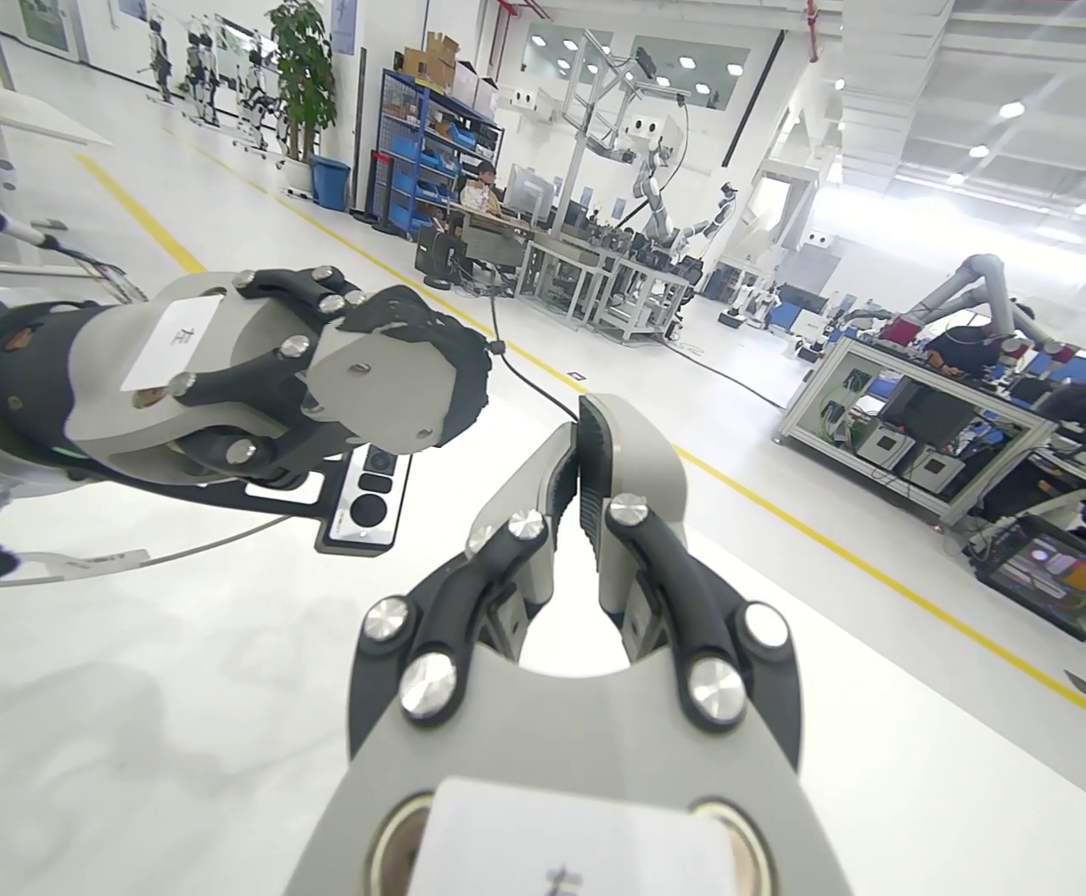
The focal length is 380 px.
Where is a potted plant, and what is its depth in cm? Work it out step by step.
Location: (307, 82)
Opposite edges: (282, 97), (334, 92)
Span in the image = √((334 − 282)² + (97 − 92)²) = 52 px
True span ≈ 53.1 cm
Distance from the camera = focal length × true span ÷ span in the image = 380 × 53.1 ÷ 52 = 388.0 cm
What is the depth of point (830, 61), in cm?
434.0
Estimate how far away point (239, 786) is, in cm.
21.4
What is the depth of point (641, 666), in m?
0.06
